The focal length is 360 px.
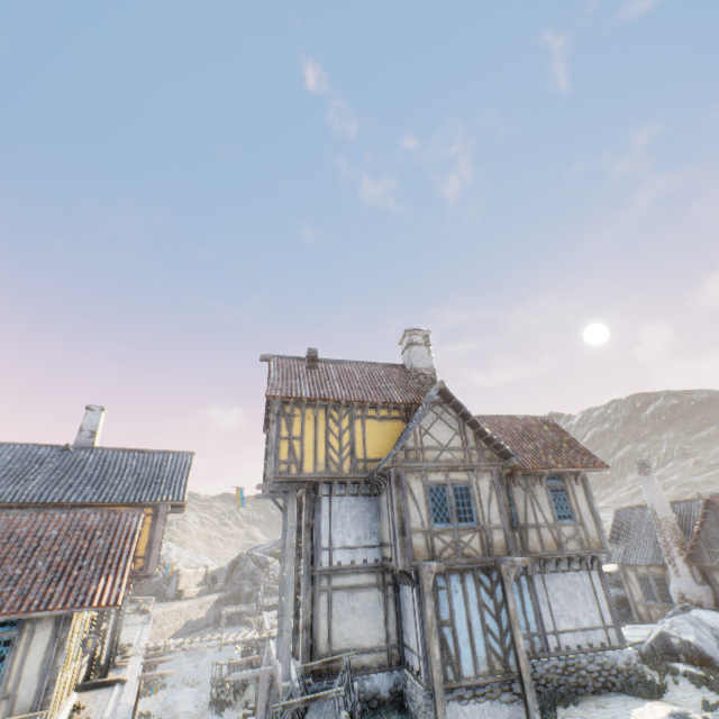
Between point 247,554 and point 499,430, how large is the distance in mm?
49307

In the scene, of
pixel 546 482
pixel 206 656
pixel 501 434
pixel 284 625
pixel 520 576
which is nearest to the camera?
pixel 284 625

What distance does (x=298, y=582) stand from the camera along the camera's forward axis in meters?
14.7

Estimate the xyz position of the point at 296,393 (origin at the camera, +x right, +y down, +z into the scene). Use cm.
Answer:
(-254, 137, 1440)

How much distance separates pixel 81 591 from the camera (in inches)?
447

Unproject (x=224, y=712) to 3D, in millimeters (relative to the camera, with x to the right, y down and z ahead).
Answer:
(-7578, 19779, 20125)

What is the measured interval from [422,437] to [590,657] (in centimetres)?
919

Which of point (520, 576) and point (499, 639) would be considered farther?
point (520, 576)

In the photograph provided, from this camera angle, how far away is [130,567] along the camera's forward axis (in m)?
15.0

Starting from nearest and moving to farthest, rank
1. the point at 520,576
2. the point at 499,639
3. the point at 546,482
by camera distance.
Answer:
the point at 499,639, the point at 520,576, the point at 546,482

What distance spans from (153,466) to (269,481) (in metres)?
10.2

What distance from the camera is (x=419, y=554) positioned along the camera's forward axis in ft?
37.2

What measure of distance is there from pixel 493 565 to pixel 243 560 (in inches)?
1964

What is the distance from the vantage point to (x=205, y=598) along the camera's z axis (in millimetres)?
41906

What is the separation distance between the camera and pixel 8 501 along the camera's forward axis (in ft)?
49.7

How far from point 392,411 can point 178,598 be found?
42667 mm

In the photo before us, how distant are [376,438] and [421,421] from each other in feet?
7.19

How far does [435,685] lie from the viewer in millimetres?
9617

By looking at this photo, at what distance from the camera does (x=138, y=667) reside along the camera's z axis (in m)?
16.5

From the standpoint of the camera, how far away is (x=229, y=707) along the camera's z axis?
20.8m

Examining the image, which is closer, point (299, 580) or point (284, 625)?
point (284, 625)

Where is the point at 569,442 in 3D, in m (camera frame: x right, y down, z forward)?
(9.53, 3.76, 16.36)
